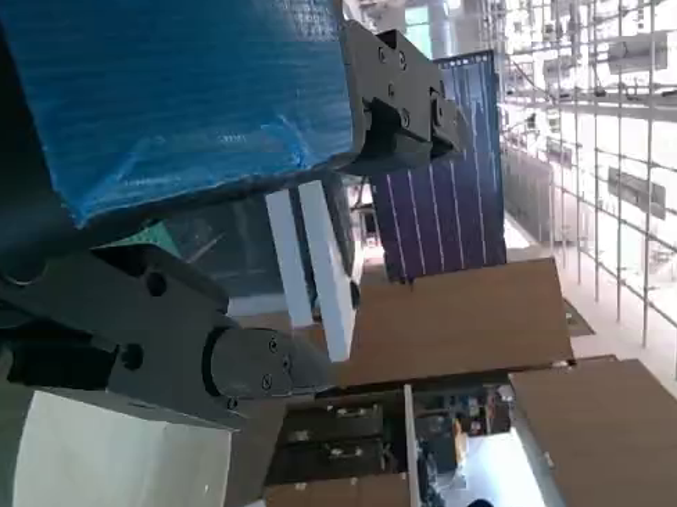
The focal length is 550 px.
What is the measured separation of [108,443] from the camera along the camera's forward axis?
0.38m

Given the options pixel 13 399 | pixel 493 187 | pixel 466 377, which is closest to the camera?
pixel 13 399

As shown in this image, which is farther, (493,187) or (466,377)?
(466,377)

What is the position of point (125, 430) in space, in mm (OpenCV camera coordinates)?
(-155, 129, 396)

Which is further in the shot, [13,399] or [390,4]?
[390,4]

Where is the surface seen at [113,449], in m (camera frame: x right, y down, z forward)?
(-0.158, 0.138, 0.380)

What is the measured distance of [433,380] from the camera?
10.858 feet

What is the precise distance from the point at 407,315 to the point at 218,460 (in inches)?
121.43

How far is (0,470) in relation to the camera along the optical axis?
0.23 m

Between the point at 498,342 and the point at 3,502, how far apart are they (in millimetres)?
3301

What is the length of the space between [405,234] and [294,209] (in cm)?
31.3

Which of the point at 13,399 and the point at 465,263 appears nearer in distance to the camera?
the point at 13,399

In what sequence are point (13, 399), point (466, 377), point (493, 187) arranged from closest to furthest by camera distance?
1. point (13, 399)
2. point (493, 187)
3. point (466, 377)

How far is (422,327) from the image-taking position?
3.43 meters

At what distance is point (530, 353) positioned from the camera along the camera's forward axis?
10.618 feet

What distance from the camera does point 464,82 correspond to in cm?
136.6

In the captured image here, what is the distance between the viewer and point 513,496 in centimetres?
249.4

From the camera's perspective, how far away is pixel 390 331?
3465 mm

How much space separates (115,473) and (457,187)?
1221 mm

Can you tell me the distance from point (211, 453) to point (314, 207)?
39.96 inches

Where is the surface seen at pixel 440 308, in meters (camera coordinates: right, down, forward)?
(0.656, 0.353, 3.449)

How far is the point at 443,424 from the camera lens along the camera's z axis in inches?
117.95

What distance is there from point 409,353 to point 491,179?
211.6 centimetres
